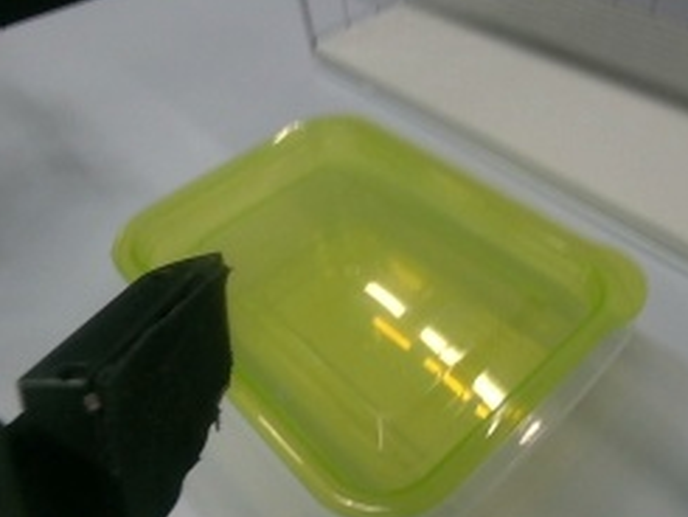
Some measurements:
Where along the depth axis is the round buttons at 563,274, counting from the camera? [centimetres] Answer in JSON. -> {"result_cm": null}
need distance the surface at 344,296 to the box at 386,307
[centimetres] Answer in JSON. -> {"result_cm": 1.9}
